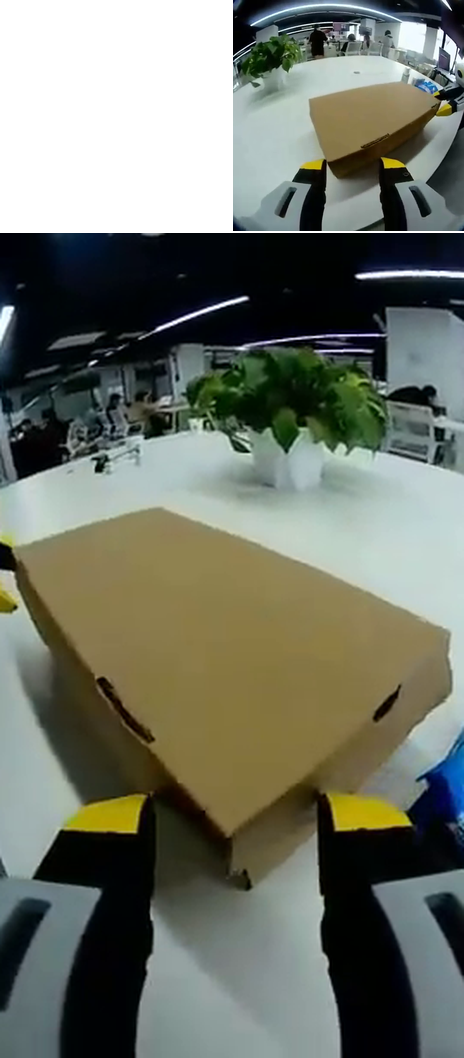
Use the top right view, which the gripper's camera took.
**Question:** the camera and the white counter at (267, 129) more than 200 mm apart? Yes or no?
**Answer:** yes

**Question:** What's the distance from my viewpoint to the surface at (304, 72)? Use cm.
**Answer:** 61.2

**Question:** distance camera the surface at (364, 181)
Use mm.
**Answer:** 166

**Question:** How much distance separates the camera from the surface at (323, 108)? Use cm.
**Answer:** 17.8

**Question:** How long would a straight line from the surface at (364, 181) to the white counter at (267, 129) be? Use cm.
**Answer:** 31.6

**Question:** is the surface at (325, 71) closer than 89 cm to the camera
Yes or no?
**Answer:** yes

